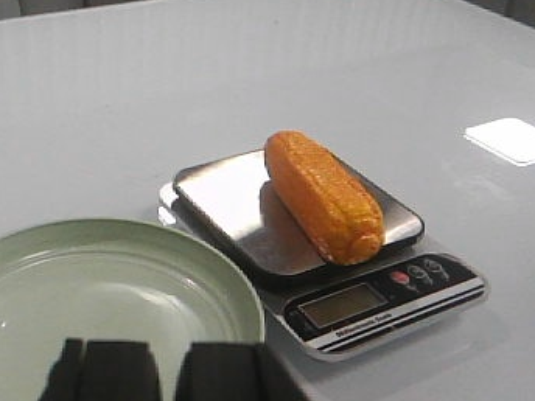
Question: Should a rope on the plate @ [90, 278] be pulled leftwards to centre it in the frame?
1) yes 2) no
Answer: 2) no

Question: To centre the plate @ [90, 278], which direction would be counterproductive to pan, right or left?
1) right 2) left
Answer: 1) right

